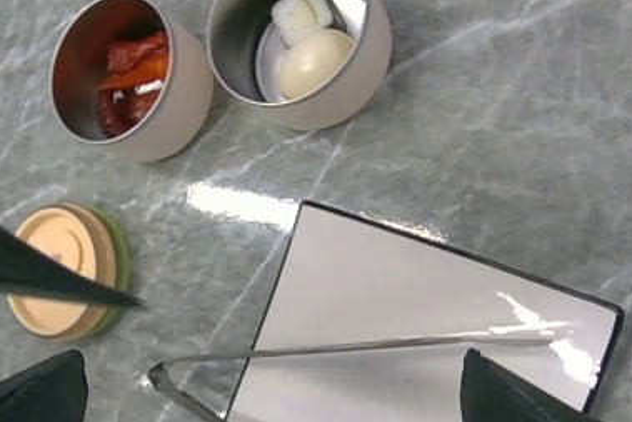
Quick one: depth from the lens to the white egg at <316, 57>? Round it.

43 centimetres.

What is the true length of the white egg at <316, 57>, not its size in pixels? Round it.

6 centimetres.

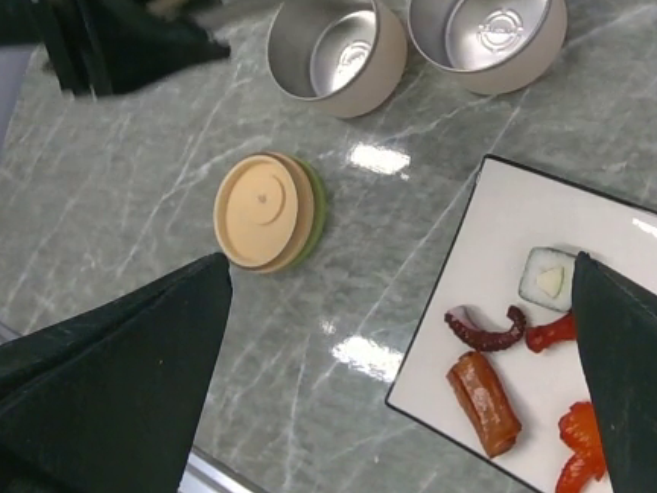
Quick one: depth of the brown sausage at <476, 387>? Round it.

44 centimetres.

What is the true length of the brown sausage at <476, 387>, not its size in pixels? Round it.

7 centimetres.

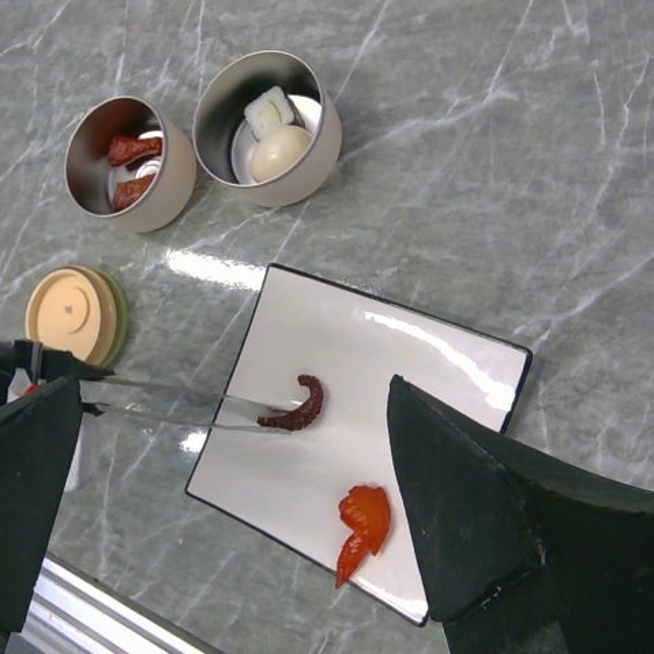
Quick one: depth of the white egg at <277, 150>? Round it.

44 centimetres.

